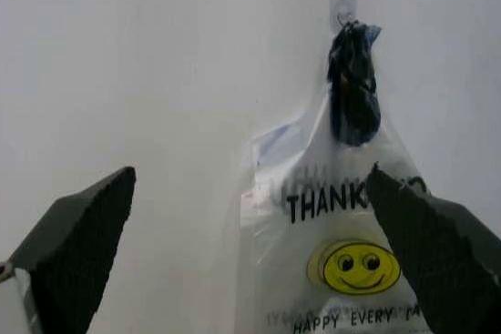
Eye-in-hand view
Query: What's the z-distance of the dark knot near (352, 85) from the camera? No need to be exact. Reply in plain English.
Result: Looking through the camera, the dark knot near (352, 85) is about 40 cm away.
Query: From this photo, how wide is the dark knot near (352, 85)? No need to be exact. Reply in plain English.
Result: Side to side, the width of the dark knot near (352, 85) is about 6 cm.
